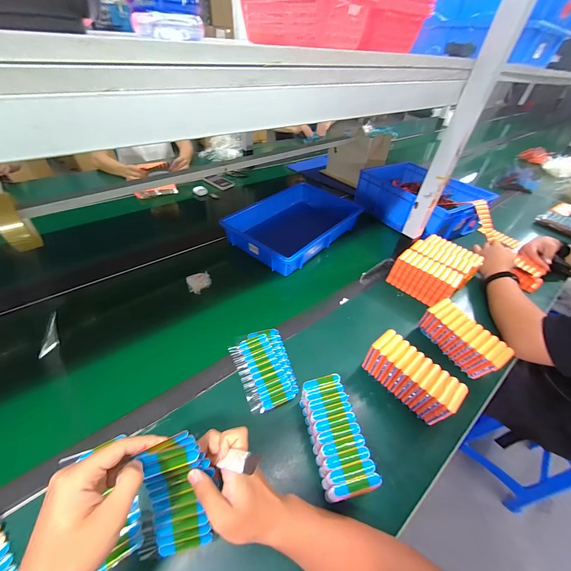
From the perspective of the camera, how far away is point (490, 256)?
0.73 m

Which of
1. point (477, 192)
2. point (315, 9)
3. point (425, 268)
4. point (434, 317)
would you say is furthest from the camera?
point (477, 192)

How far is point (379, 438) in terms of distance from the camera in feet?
1.46

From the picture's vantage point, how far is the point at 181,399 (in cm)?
46.5

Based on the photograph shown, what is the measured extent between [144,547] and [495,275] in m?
0.95

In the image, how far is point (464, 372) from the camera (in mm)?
552

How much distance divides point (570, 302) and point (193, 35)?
175.8 cm

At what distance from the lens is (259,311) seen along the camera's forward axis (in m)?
0.84

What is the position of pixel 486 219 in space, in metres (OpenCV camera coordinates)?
(0.652, -0.216, 0.802)

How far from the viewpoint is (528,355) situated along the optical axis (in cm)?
58.3

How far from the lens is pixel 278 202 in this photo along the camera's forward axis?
97.9 centimetres

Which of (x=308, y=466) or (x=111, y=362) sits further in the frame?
(x=111, y=362)

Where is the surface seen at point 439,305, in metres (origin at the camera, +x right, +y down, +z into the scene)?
(0.338, 0.043, 0.540)

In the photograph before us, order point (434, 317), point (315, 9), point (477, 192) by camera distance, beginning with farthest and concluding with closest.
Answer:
point (477, 192) > point (434, 317) > point (315, 9)

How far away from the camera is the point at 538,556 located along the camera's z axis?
909mm

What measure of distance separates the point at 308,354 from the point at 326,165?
3.454ft

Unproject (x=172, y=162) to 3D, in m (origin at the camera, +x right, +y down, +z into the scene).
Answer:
(-0.514, -0.559, 1.124)

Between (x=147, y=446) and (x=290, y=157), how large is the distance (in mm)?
1376

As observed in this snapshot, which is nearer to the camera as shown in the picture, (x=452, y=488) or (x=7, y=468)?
(x=7, y=468)

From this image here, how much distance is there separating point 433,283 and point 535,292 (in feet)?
1.30

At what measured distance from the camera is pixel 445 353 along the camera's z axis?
0.57 meters

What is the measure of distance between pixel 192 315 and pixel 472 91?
84.8cm

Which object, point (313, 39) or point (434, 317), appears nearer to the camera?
point (313, 39)
